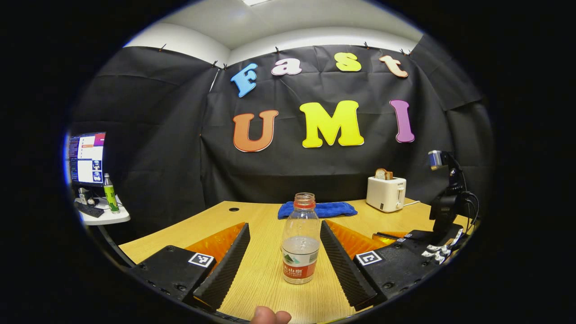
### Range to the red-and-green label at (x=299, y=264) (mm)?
It's about 157 millimeters away.

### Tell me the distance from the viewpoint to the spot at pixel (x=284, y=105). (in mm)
Around 731 millimeters.

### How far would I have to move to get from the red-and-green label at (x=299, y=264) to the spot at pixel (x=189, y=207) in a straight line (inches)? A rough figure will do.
~33 inches

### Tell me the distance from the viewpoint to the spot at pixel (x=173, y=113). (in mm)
The camera is 629 millimeters from the spot at pixel (x=173, y=113).

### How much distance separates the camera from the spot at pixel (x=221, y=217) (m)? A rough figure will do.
Maybe 0.52 meters.

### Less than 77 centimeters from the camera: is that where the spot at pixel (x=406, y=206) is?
Yes

